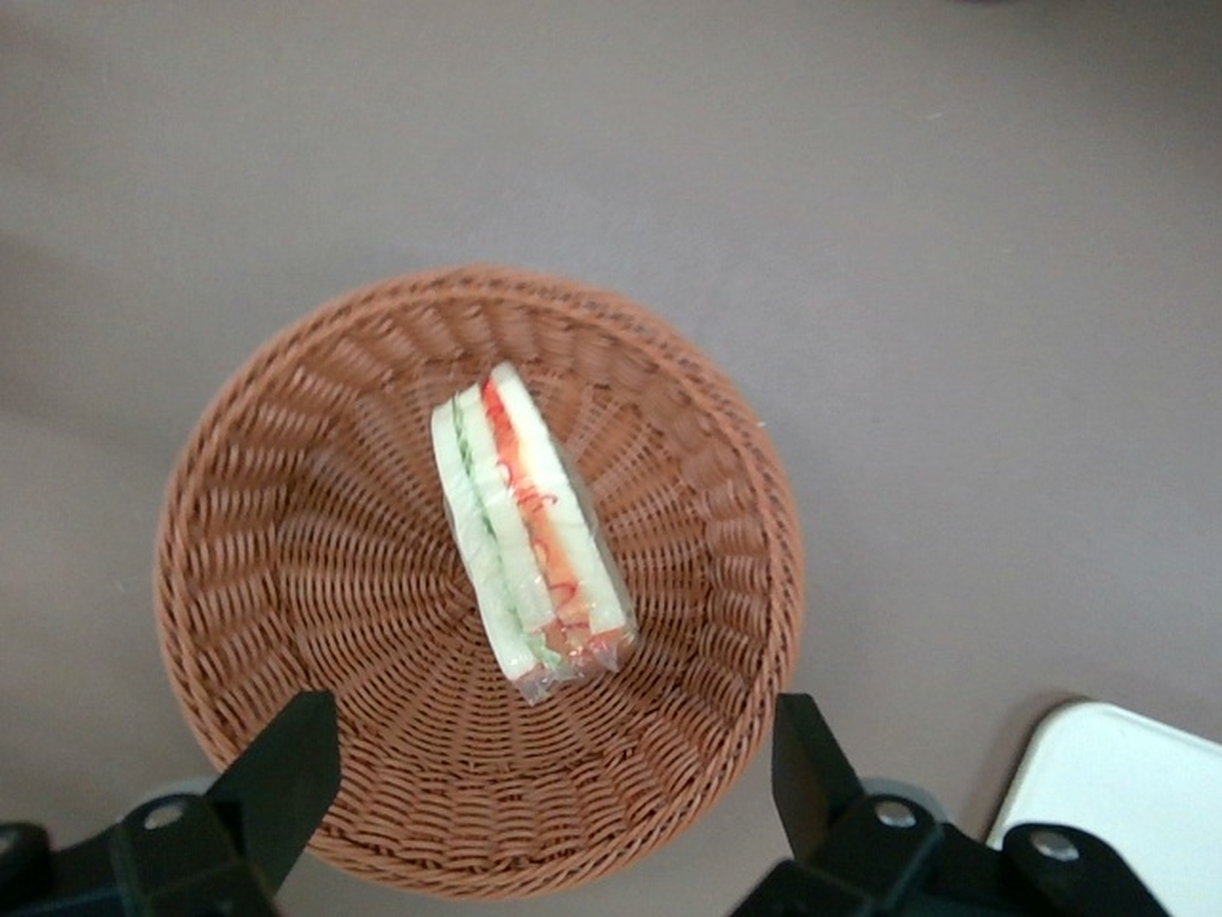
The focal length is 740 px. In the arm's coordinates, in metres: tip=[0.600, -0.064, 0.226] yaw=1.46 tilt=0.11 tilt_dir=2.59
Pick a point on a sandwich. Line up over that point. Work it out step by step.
Sandwich: pixel (527, 539)
Going straight down, the gripper lands at: (567, 596)
Offset right in the picture ~ -0.014 m
Offset up in the picture ~ 0.019 m
Picture right, in the arm's axes = (cos(yaw), sin(yaw)) = (cos(1.46), sin(1.46)) = (0.111, 0.994)
Picture up, in the arm's axes = (-sin(yaw), cos(yaw)) = (-0.994, 0.111)
Move = offset right * picture right + offset up * picture up = -0.014 * (0.111, 0.994) + 0.019 * (-0.994, 0.111) = (-0.020, -0.012) m
New position = tip + move = (0.600, -0.064) + (-0.020, -0.012) = (0.580, -0.076) m
Distance to move = sqrt((-0.020)**2 + (-0.012)**2) = 0.023 m
Lined up before the move (within 0.02 m)? 0.023 >= 0.02, so no
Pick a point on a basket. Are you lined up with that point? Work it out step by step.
Basket: pixel (285, 574)
Going straight down, the gripper lands at: (567, 596)
Offset right in the picture ~ -0.144 m
Offset up in the picture ~ -0.012 m (measured parallel to the ground, though from here the point appears above the landing spot)
Picture right, in the arm's axes = (cos(yaw), sin(yaw)) = (cos(1.46), sin(1.46)) = (0.111, 0.994)
Picture up, in the arm's axes = (-sin(yaw), cos(yaw)) = (-0.994, 0.111)
Move = offset right * picture right + offset up * picture up = -0.144 * (0.111, 0.994) + (-0.012) * (-0.994, 0.111) = (-0.004, -0.144) m
New position = tip + move = (0.600, -0.064) + (-0.004, -0.144) = (0.596, -0.208) m
Distance to move = sqrt((-0.004)**2 + (-0.144)**2) = 0.144 m
Lined up (within 0.02 m)? 0.144 >= 0.02, so no
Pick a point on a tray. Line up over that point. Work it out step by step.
Tray: pixel (1125, 784)
Going straight down, the gripper lands at: (567, 596)
Offset right in the picture ~ 0.311 m
Offset up in the picture ~ -0.147 m
Picture right, in the arm's axes = (cos(yaw), sin(yaw)) = (cos(1.46), sin(1.46)) = (0.111, 0.994)
Picture up, in the arm's axes = (-sin(yaw), cos(yaw)) = (-0.994, 0.111)
Move = offset right * picture right + offset up * picture up = 0.311 * (0.111, 0.994) + (-0.147) * (-0.994, 0.111) = (0.181, 0.293) m
New position = tip + move = (0.600, -0.064) + (0.181, 0.293) = (0.781, 0.229) m
Distance to move = sqrt(0.181**2 + 0.293**2) = 0.344 m
Lined up before the move (within 0.02 m)? 0.344 >= 0.02, so no
